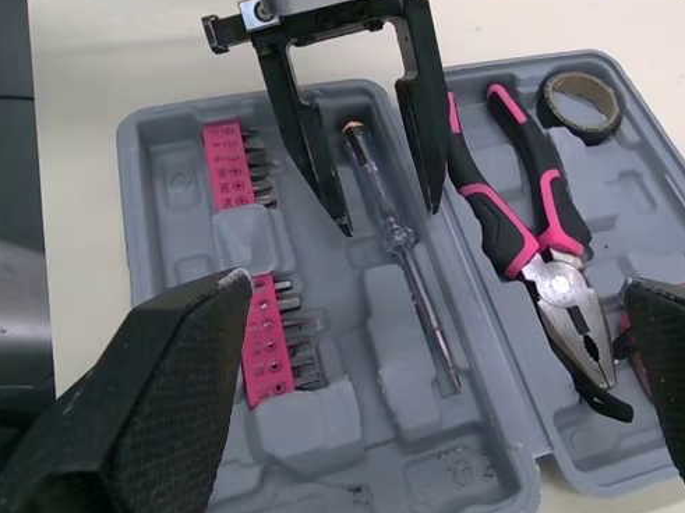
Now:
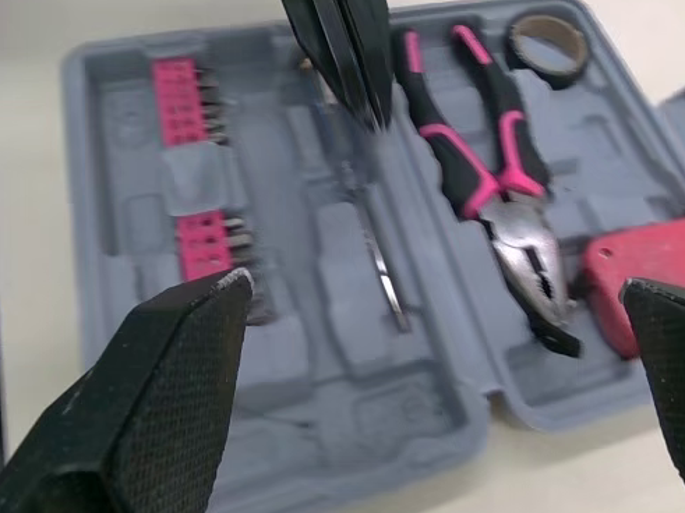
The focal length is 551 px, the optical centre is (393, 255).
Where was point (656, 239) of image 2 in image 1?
out of view
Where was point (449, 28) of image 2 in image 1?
[484, 87]
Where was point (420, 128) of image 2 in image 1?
[461, 188]
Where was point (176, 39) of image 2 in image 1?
[225, 104]
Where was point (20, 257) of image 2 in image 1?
[77, 320]
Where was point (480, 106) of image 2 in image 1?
[516, 163]
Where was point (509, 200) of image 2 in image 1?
[551, 259]
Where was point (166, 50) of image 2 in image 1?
[215, 115]
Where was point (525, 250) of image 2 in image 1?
[567, 309]
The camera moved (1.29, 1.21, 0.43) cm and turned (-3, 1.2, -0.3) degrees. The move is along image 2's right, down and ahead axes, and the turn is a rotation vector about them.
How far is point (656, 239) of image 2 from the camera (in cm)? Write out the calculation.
Same point in image 1: out of view, so can't triangulate
Depth by eye: about 22.0 cm
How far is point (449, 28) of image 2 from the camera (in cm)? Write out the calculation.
Same point in image 1: (484, 87)
Lens distortion: small
Corrected for the turn = (484, 87) rotated by (3, -1.2, 0.3) degrees = (475, 56)
Shift in y = 56 - 28 = 28 px
Pixels from centre = 56 - 255 = -199 px
Depth = (focal length * move down - pixels from centre * move ahead) / shift = (551 * 1.21 - (-199) * 0.43) / 28 = (666.71 - (-85.57)) / 28 = 752.28 / 28 = 26.9 cm
